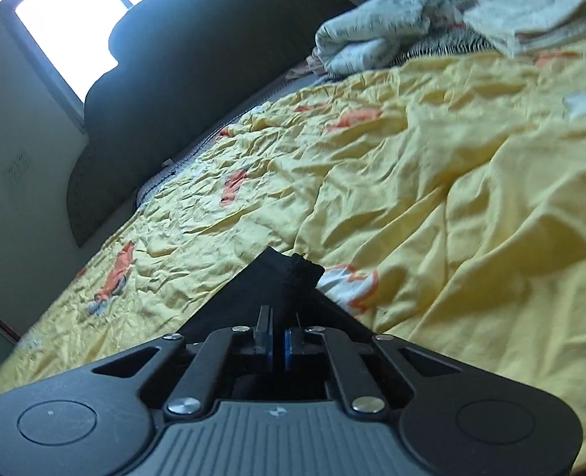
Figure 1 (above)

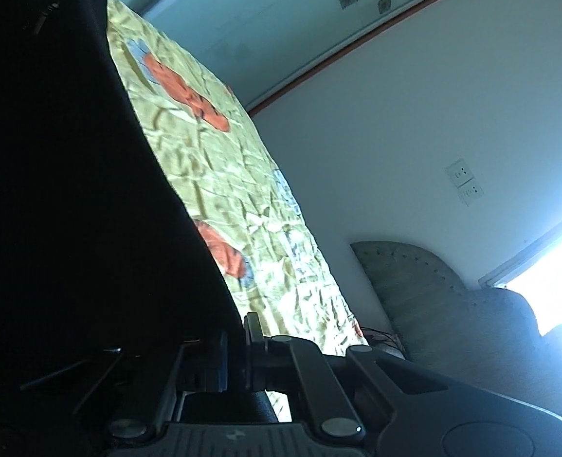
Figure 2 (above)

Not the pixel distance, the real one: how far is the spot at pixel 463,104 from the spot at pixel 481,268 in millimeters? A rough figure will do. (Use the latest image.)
~660 mm
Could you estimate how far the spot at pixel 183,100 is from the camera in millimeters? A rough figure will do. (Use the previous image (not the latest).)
~1279 mm
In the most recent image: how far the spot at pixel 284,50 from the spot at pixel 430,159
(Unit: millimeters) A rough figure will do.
~704 mm
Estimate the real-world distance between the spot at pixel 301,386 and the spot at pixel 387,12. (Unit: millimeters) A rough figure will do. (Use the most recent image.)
~1614 mm
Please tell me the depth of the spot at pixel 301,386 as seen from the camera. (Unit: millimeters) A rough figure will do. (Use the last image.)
~73 mm
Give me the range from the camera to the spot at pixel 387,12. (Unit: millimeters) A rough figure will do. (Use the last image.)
~1300 mm
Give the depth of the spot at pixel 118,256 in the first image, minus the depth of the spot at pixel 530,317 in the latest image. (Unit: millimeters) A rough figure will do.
-577 mm
